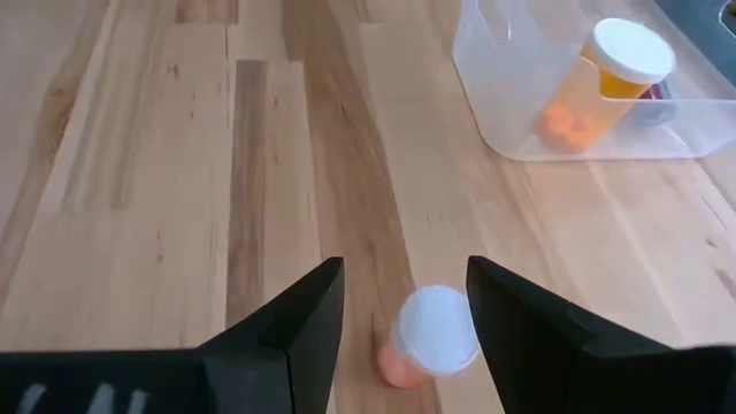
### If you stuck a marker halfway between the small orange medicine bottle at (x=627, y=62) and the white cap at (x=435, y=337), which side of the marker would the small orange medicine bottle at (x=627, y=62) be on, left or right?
right

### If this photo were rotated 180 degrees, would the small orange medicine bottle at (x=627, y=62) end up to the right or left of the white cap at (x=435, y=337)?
left

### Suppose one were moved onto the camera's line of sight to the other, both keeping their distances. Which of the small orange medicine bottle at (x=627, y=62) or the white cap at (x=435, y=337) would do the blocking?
the white cap

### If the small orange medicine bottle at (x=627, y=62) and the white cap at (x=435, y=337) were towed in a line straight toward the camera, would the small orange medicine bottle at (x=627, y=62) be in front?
no

